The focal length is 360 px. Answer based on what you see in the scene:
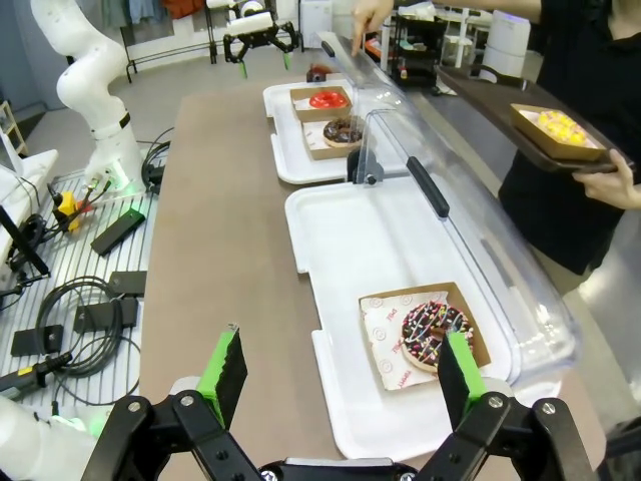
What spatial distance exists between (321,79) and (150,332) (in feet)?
2.60

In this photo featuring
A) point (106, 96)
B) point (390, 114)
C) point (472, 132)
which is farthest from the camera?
point (472, 132)

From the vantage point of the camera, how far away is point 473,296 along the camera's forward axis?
500 millimetres

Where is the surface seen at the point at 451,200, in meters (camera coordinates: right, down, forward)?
(0.138, -0.050, 0.366)

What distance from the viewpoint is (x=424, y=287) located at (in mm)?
476

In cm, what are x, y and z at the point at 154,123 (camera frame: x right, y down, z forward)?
(-136.7, -102.5, 265.7)

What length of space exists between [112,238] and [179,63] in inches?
149.29

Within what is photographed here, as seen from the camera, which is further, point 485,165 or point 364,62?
point 485,165

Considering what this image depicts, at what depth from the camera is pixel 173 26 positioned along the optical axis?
3395 mm

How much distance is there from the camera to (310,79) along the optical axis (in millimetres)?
942

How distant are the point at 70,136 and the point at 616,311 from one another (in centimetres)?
432.3

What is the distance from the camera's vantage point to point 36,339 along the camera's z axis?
1.884 feet

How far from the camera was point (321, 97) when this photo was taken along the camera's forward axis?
86.0 cm

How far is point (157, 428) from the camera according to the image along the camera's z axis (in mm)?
95

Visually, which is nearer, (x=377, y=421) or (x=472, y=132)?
(x=377, y=421)

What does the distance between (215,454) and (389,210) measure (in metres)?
0.57

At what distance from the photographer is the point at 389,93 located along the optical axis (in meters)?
0.59

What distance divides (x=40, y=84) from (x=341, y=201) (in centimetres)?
426.9

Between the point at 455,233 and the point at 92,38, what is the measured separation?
0.87m

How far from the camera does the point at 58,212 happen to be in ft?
2.51

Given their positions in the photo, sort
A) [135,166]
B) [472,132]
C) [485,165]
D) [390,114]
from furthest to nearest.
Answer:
[472,132]
[485,165]
[135,166]
[390,114]

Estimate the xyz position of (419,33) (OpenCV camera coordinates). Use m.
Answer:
(0.801, -1.748, 2.527)

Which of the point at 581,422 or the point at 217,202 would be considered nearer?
the point at 581,422
